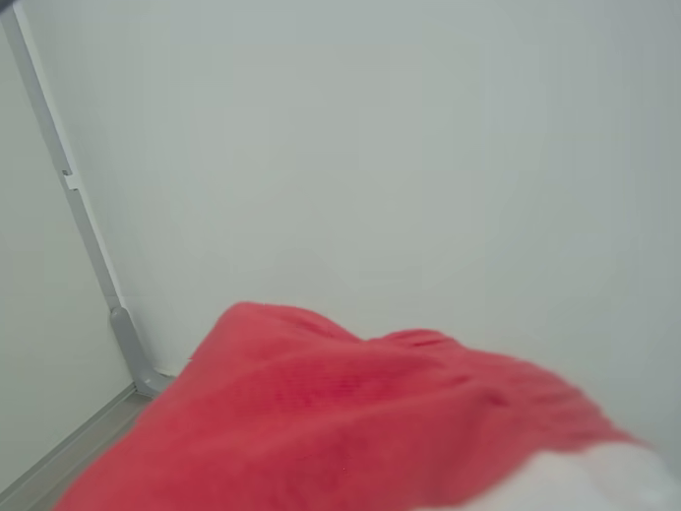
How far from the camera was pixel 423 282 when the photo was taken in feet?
2.08

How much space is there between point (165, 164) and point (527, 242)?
1.634ft

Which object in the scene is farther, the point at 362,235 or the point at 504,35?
the point at 362,235

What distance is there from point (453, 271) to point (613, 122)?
0.21 metres

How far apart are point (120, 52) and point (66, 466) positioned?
71.2 cm

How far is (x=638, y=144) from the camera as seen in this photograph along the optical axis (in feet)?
1.63

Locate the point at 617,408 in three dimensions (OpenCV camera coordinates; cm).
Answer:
(31.1, 17.6, 60.8)

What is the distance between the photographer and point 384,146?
1.915ft

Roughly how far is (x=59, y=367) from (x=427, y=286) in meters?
0.63

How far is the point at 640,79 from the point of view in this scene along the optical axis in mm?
477

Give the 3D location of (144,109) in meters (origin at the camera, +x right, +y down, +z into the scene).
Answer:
(-0.285, -0.216, 0.692)

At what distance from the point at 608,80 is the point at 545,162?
0.08 meters

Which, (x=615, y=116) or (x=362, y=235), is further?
(x=362, y=235)

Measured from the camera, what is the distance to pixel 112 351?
874 millimetres

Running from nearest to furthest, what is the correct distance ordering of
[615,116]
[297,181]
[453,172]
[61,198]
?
[615,116] → [453,172] → [297,181] → [61,198]

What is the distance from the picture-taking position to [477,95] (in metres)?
0.53

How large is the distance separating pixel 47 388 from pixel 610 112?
0.85 meters

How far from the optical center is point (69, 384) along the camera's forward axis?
78.5cm

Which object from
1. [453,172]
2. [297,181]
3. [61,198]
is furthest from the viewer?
[61,198]

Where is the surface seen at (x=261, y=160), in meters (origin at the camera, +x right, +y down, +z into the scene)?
(-0.106, -0.126, 0.654)

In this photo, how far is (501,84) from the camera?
0.52 metres

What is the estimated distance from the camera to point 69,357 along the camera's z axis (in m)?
0.78

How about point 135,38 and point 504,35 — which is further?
point 135,38
